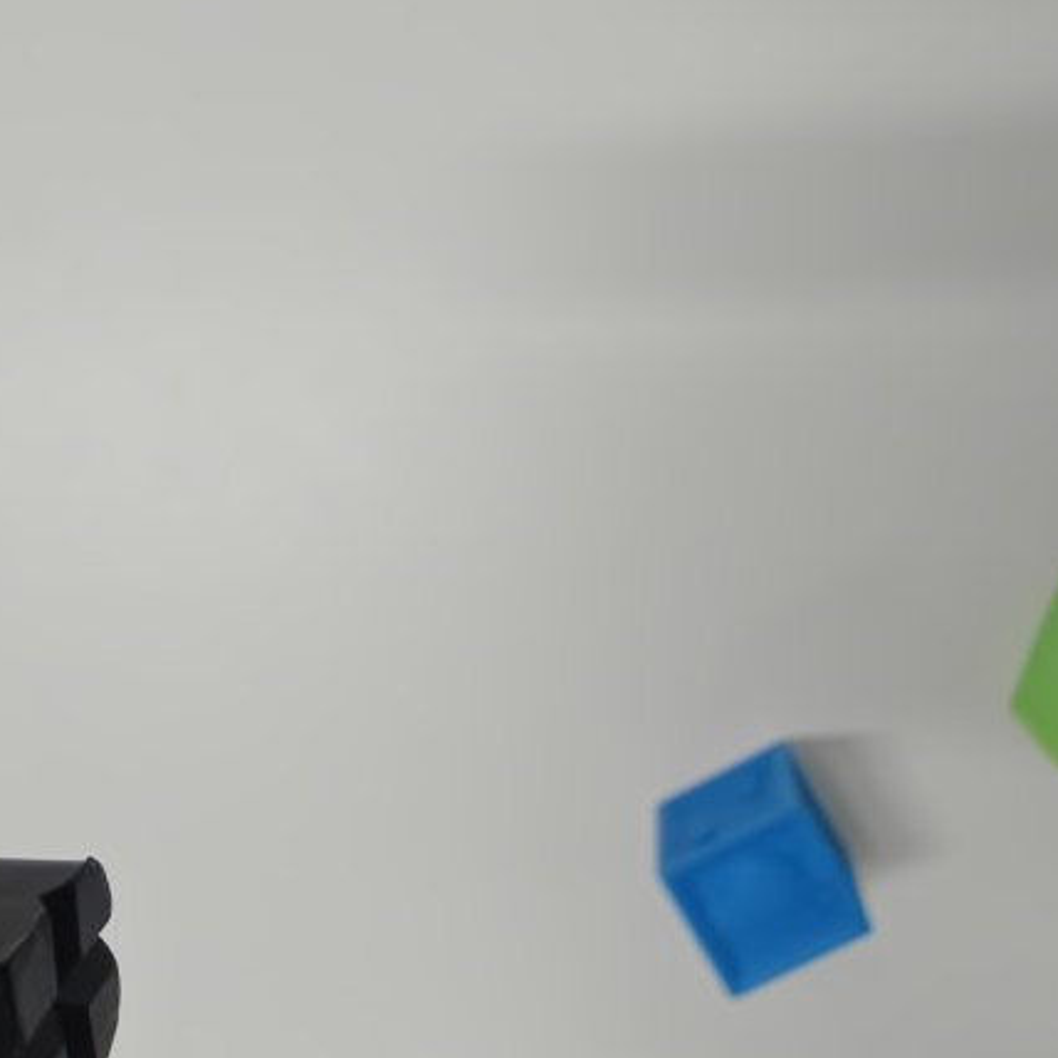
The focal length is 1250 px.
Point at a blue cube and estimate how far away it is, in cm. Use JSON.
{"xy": [755, 868], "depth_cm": 41.6}
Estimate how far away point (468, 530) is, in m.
0.442
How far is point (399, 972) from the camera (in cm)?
48.4
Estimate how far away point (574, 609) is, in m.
0.449
